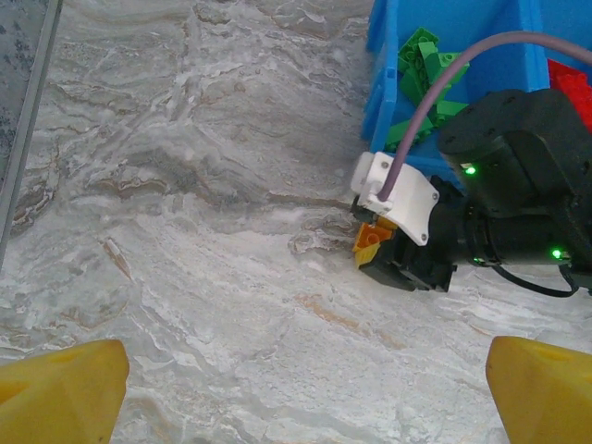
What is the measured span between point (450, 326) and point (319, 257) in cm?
15.7

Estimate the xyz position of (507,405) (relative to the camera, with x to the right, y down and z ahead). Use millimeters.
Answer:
(49, 43, 85)

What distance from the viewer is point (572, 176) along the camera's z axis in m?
0.196

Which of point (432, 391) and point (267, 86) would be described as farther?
point (267, 86)

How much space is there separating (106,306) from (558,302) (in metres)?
0.487

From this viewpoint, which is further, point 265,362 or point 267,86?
point 267,86

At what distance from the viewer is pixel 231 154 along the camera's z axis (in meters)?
0.427

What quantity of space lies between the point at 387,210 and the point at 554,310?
269 mm

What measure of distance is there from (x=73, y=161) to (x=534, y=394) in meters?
0.466

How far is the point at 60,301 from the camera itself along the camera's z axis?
36.4cm

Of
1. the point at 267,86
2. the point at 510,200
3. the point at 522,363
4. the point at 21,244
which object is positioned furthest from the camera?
the point at 267,86

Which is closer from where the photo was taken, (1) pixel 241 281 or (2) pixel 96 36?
(1) pixel 241 281

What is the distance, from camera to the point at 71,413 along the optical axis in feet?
0.239

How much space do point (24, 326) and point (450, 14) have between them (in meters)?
0.593

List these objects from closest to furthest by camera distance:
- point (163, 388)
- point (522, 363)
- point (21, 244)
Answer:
point (522, 363), point (163, 388), point (21, 244)

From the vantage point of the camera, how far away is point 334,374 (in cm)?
36.2

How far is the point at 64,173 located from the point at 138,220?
0.104 metres

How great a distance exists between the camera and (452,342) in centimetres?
38.0

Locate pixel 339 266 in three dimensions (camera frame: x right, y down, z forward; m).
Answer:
(0.043, 0.048, 0.396)

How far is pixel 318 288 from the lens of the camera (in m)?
0.387

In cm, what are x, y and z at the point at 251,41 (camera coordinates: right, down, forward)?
(-6.5, -24.0, 47.8)

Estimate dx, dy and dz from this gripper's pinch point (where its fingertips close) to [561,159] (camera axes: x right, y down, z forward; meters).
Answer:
(0.138, -0.069, 0.099)

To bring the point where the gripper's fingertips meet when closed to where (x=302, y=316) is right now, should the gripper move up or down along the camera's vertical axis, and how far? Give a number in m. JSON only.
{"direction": "down", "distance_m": 0.063}

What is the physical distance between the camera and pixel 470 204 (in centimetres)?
27.7

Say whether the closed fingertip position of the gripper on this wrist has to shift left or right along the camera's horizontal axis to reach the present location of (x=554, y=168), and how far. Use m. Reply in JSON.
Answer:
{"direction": "right", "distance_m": 0.136}

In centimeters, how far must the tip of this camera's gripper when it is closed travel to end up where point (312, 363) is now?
29.2

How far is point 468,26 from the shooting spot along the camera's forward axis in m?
0.461
